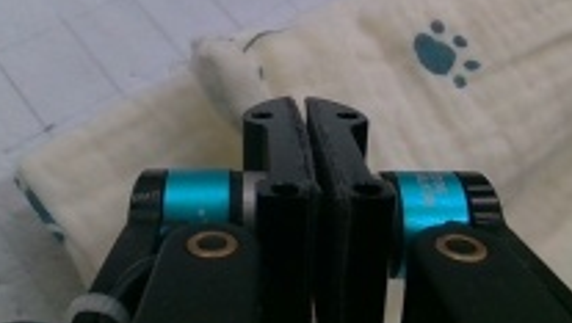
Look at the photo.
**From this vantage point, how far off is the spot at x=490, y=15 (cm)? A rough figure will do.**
17 cm.

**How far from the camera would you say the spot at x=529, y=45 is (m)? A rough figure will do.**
0.17 m.

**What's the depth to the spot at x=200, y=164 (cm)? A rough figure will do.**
13 cm.

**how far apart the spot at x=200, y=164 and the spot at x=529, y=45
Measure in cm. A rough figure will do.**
10 cm.

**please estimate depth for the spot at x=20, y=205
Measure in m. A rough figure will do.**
0.12 m.

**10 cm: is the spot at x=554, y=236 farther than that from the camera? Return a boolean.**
True

